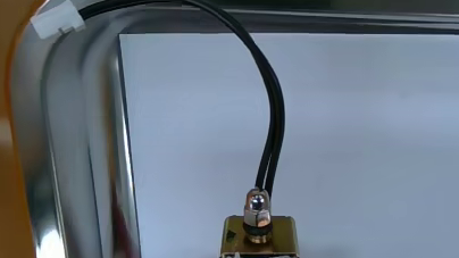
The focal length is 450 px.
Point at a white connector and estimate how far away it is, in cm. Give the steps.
Location: (57, 22)
Edges: (36, 33), (77, 12)
Span in the image = √((77 - 36)² + (33 - 12)²) = 46 px
True span ≈ 1.2 cm
Distance = focal length · true span / span in the image = 450 · 1.2 / 46 = 11.7 cm
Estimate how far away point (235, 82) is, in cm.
15.7
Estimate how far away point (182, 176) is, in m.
0.169
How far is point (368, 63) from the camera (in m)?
0.159
